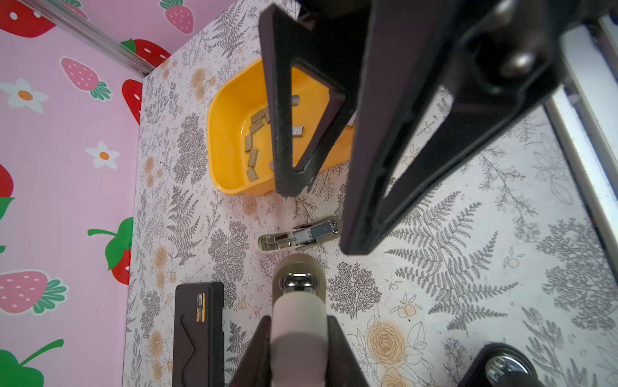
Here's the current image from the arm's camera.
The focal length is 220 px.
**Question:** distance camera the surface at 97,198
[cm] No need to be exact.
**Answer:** 49 cm from the camera.

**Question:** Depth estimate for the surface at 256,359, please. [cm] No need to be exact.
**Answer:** It's 7 cm away.

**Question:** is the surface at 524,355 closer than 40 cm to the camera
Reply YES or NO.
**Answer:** YES

